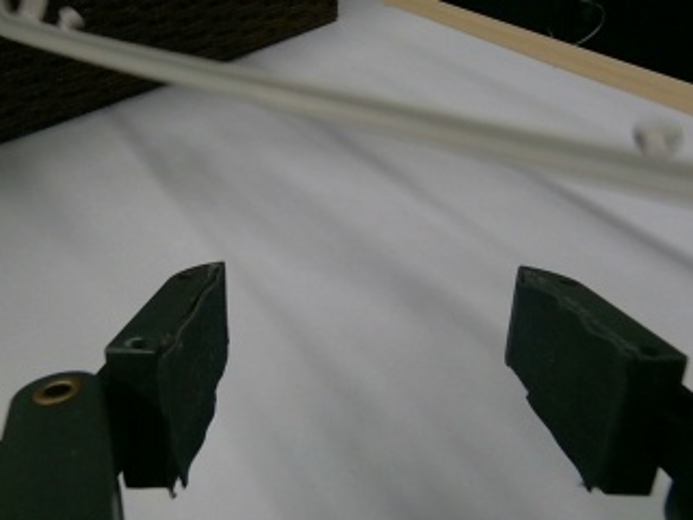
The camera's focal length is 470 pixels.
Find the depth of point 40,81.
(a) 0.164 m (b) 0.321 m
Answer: b
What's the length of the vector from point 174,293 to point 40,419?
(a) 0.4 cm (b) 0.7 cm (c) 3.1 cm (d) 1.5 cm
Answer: c
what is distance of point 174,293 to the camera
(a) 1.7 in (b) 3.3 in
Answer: b
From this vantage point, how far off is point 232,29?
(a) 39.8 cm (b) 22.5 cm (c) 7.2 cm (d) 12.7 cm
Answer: a
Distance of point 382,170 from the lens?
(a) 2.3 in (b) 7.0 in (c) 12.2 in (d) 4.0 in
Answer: c
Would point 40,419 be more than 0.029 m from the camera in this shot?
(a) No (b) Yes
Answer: b
